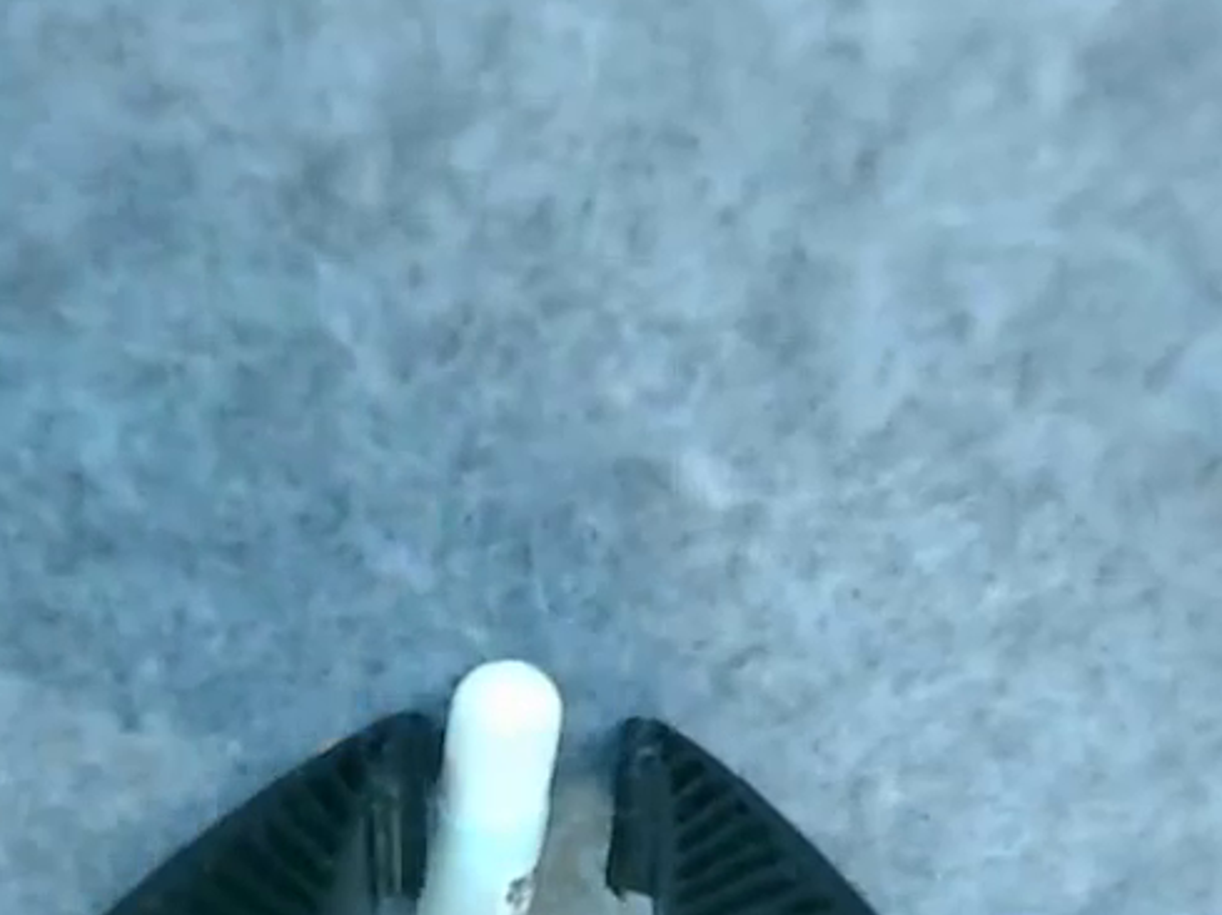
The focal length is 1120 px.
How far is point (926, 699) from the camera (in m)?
0.118
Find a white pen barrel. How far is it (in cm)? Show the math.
Pixel: (482, 888)
Endpoints: (421, 893), (527, 910)
Size in pixels = sqrt((527 - 421)^2 + (910 - 893)^2) = 107 px
Physical size ≈ 1.1 cm
Distance from the camera = focal length * physical size / size in pixels = 1120 * 1.1 / 107 = 11.5 cm
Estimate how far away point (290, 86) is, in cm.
9.3
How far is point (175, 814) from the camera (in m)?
0.126
